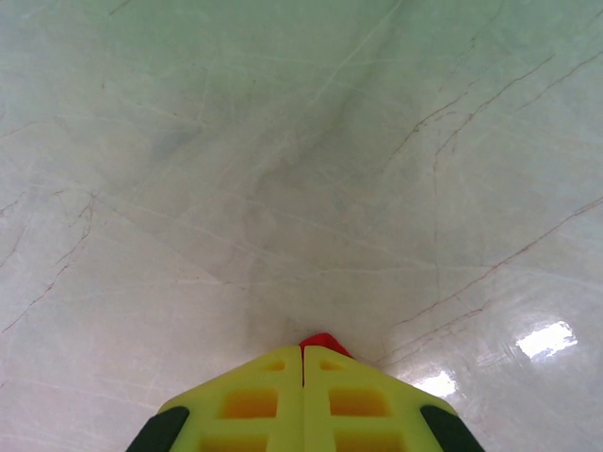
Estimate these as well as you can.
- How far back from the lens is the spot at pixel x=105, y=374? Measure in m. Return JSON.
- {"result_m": 0.106}
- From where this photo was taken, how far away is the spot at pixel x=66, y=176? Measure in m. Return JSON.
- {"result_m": 0.094}
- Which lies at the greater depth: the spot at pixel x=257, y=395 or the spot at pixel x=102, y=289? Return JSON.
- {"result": "spot at pixel x=102, y=289"}
